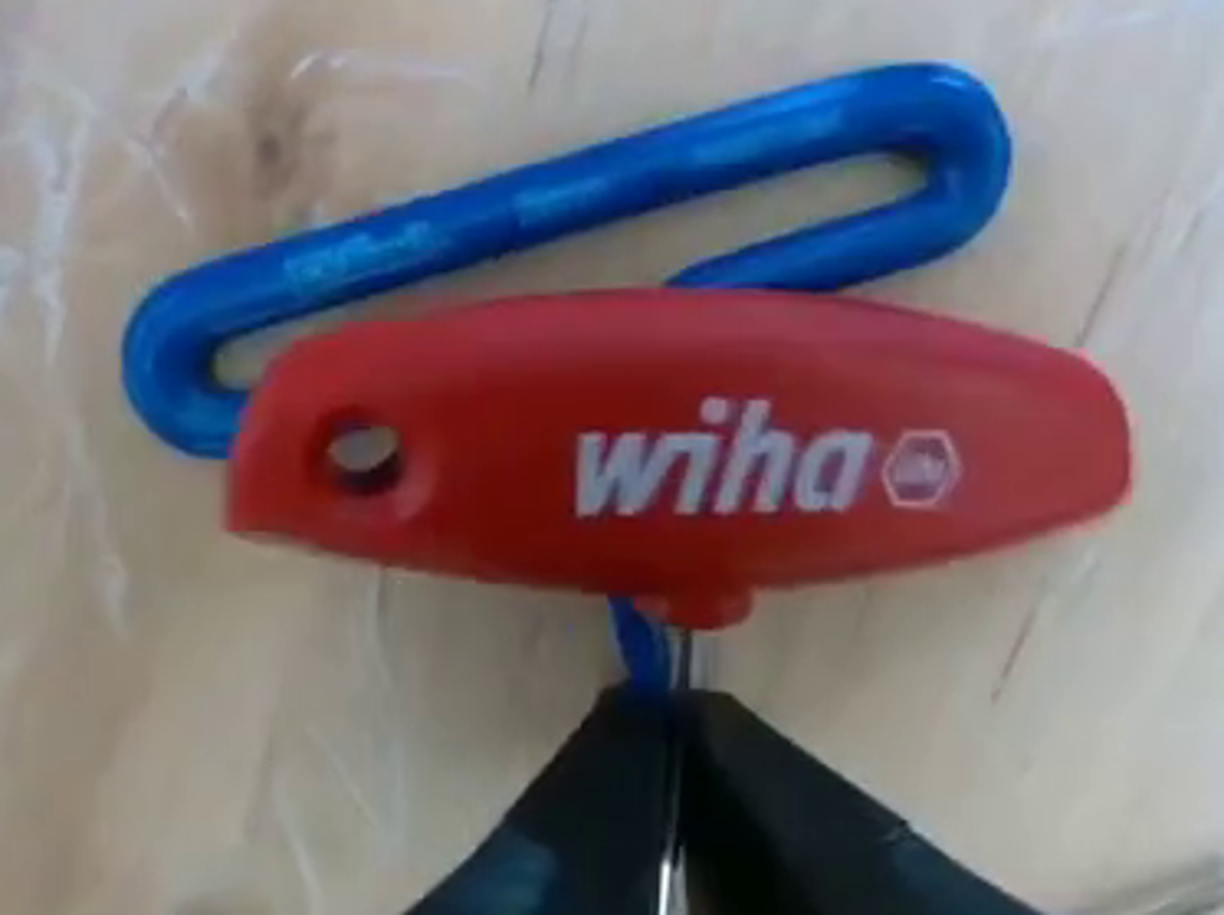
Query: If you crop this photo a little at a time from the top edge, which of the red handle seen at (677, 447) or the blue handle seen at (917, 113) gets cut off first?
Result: The blue handle
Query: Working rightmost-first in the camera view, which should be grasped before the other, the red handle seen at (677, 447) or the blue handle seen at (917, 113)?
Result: The blue handle
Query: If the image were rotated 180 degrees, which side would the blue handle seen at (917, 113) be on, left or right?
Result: Left
